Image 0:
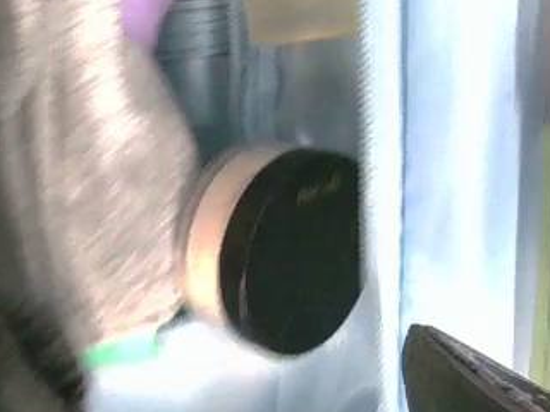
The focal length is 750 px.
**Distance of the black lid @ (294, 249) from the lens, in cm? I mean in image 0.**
About 21.3cm

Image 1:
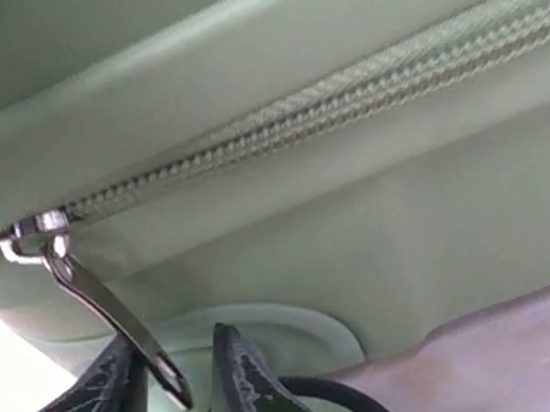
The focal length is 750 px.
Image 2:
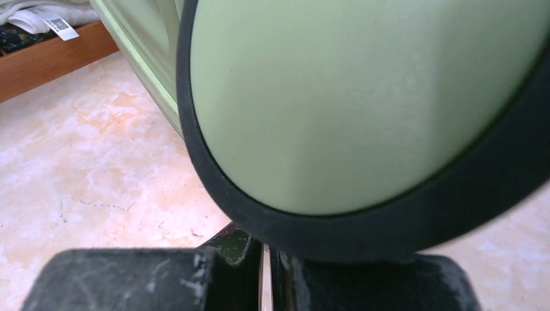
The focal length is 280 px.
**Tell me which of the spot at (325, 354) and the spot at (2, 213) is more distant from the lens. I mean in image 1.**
The spot at (325, 354)

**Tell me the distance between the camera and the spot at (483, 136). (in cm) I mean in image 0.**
About 15.2cm

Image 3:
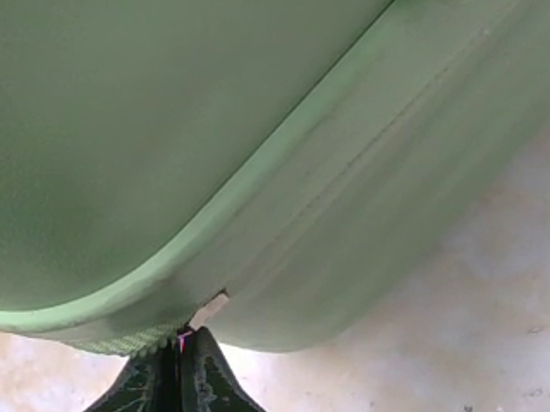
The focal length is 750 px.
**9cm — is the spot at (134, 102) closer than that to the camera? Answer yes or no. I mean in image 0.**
No

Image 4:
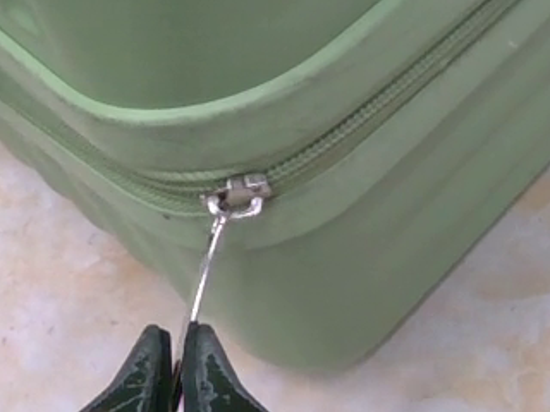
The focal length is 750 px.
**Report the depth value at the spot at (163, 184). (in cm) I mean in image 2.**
About 27.6cm

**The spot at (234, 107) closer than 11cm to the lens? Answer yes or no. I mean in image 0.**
No

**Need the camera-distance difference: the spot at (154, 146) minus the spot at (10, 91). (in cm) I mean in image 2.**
About -6.2cm

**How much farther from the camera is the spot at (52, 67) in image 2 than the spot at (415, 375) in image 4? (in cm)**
13.4cm

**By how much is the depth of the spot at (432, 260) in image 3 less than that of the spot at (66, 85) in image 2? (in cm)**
16.1cm

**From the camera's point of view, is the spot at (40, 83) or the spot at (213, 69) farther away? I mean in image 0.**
The spot at (213, 69)

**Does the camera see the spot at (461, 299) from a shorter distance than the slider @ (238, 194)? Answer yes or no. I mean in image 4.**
No

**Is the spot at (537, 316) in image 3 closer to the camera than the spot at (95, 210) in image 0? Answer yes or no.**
No

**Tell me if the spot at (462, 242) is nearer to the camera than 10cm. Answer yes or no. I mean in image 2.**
No

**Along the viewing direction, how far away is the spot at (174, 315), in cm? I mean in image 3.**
About 12.9cm

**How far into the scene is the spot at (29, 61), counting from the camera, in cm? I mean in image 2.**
About 36.9cm

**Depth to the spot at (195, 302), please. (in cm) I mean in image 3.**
About 13.1cm

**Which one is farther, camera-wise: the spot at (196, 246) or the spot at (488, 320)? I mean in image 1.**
The spot at (488, 320)

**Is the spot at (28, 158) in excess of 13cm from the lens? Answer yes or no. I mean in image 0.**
Yes

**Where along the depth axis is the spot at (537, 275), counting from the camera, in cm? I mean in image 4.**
About 26.9cm

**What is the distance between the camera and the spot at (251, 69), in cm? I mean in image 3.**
About 11.2cm

